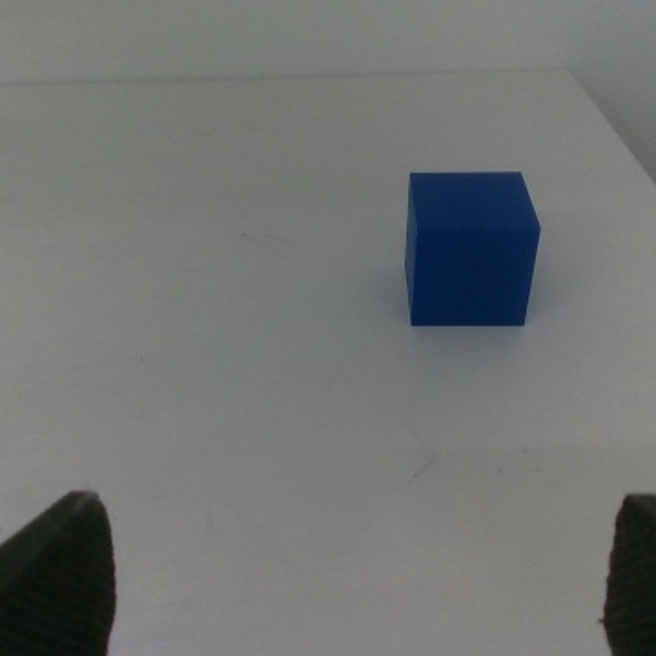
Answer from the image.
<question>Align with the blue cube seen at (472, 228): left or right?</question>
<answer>Right</answer>
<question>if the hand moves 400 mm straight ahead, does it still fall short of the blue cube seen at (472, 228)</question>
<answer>No</answer>
